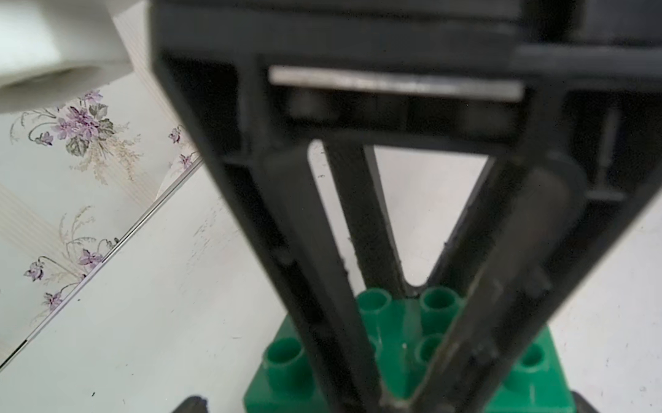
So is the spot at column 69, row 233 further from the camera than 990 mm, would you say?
Nope
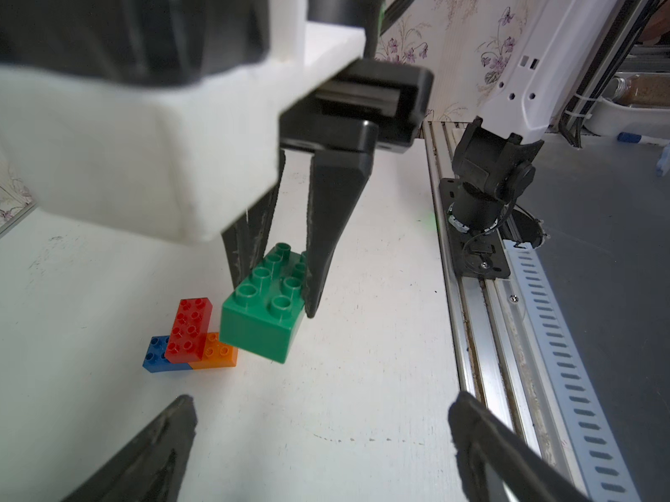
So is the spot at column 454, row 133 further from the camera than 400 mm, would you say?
Yep
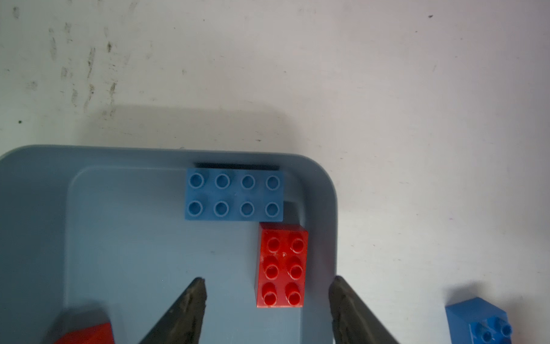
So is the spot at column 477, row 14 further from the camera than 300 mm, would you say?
Nope
